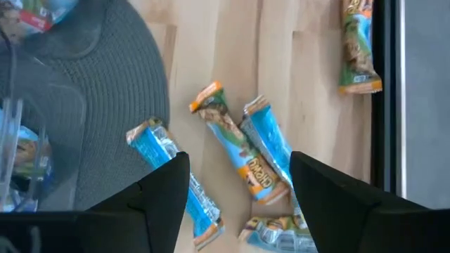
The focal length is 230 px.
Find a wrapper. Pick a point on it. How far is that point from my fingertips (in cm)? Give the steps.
Where the fingertips would meet: pixel (245, 163), depth ≈ 10.9 cm
Wrapper: pixel (268, 188), depth ≈ 22.6 cm
Ahead = object depth - fingertip depth = 22.6 - 10.9 = 11.7 cm
Right of the fingertips ≈ 3.4 cm
Down from the fingertips ≈ 4.5 cm
Distance = √(ahead² + right² + down²) = √(11.7² + 3.4² + 4.5²) = 13.0 cm
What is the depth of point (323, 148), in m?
0.249
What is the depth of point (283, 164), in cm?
21.7
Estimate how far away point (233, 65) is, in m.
0.254
